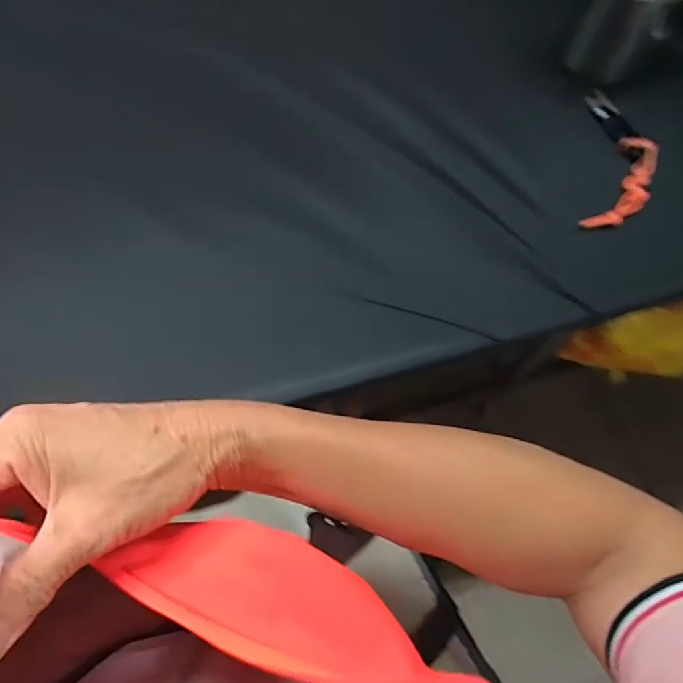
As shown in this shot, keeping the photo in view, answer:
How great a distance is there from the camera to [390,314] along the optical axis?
19.10 inches

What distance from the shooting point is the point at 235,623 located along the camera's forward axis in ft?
0.740

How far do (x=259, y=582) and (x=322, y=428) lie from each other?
75 mm

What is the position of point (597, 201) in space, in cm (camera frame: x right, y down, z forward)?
(22.7, -12.4, 45.5)

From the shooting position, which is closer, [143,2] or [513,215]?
[513,215]

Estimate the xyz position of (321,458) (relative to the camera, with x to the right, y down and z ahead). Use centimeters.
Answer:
(-1.0, 5.6, 24.7)

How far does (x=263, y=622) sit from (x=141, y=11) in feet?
2.604

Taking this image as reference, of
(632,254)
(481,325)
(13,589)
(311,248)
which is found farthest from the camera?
(632,254)

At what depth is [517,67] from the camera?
21.96 inches

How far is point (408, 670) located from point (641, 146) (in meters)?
0.490

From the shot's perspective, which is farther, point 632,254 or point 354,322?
point 632,254

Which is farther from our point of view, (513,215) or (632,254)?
(632,254)

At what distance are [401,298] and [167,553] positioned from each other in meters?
0.304

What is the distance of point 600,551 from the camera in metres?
0.232

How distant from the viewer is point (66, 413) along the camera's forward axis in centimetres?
21.7

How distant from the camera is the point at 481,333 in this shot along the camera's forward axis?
0.420 meters

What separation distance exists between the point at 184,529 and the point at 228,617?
51mm

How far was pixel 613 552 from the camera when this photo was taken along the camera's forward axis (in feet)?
0.766

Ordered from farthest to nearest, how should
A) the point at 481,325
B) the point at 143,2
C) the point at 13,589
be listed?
the point at 143,2 > the point at 481,325 > the point at 13,589

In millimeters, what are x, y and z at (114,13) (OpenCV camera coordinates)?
(-312, -450, 704)

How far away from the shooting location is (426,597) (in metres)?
0.428

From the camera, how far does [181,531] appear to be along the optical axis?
257mm
